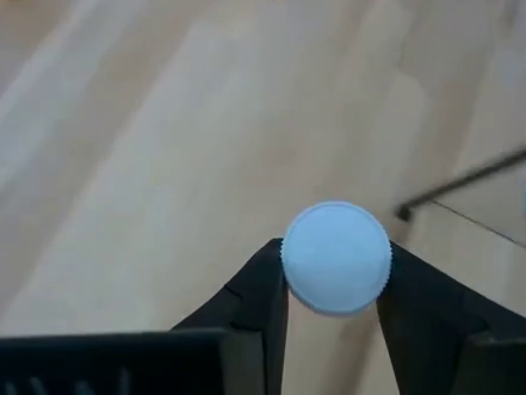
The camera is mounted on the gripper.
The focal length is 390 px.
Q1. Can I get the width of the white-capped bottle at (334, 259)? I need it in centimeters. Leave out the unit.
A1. 2.6

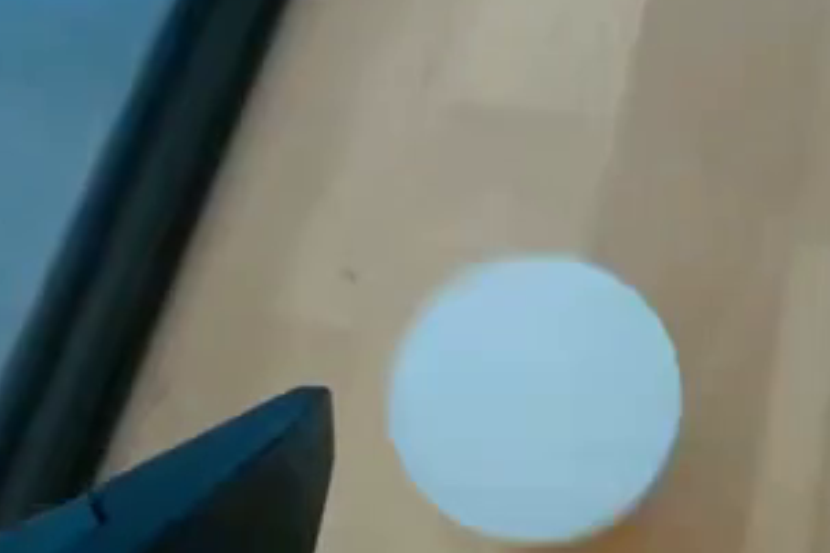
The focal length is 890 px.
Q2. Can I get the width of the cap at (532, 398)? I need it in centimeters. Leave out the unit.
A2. 4.4

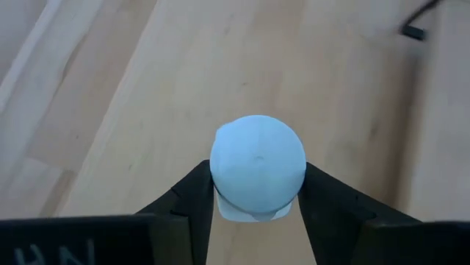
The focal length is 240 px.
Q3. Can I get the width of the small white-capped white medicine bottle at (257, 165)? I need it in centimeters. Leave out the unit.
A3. 3.7

